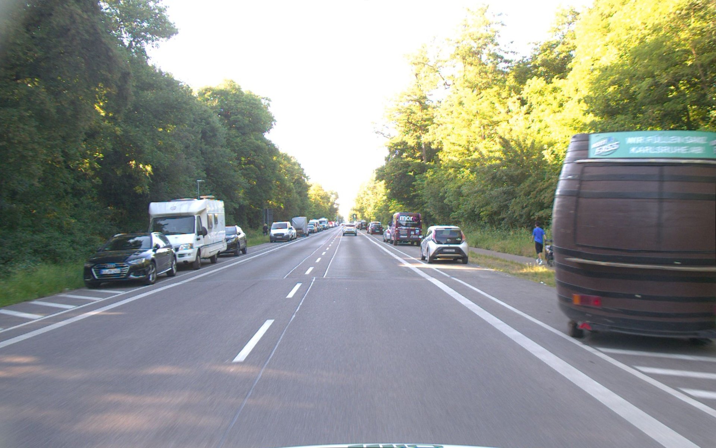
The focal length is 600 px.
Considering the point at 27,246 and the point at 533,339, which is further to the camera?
the point at 27,246

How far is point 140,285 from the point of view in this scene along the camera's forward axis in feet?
56.3

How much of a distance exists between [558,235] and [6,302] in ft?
39.4

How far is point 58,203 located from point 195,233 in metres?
8.11

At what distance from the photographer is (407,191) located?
257ft

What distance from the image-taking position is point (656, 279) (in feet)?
24.1

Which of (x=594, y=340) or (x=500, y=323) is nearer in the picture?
(x=594, y=340)

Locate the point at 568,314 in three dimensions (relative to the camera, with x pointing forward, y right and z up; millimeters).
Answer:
(8314, 2825, -1237)

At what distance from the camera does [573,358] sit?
22.9ft

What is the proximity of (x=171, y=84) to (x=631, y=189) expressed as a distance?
31.6 meters

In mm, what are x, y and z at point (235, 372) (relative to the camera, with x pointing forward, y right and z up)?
(6406, -1361, -1540)

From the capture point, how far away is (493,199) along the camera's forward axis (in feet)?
127

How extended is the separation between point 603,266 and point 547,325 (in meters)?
1.86

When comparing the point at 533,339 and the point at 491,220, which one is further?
the point at 491,220

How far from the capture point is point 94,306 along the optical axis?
12.4 metres

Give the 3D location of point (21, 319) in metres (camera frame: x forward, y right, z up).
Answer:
(11.10, -6.32, -1.74)

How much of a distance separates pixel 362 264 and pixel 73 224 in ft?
46.3

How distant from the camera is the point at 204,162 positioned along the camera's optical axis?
56589mm

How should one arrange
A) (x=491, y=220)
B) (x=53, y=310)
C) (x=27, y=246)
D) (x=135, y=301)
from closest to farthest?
(x=53, y=310)
(x=135, y=301)
(x=27, y=246)
(x=491, y=220)

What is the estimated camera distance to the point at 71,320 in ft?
34.6

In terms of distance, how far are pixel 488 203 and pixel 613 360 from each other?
3441 centimetres

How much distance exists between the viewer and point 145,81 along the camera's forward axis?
1242 inches

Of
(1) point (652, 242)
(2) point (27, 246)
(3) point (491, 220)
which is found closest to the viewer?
(1) point (652, 242)
